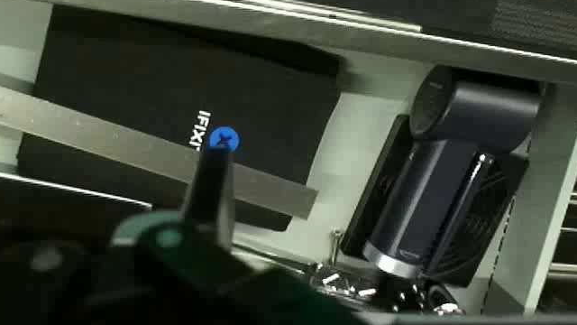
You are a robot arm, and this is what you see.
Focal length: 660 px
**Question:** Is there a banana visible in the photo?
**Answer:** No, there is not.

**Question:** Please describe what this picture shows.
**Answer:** The picture shows a light-coloured drawer or tray holding a black IFIXIT case with a metal ruler lying across it, a dark cylindrical device, and a black fan-like object, with a dark gripper in the foreground.

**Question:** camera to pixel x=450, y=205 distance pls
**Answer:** around 54.4 cm

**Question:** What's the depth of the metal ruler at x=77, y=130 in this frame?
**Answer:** around 46.7 cm

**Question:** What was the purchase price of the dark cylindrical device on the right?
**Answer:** The photo cannot show that.

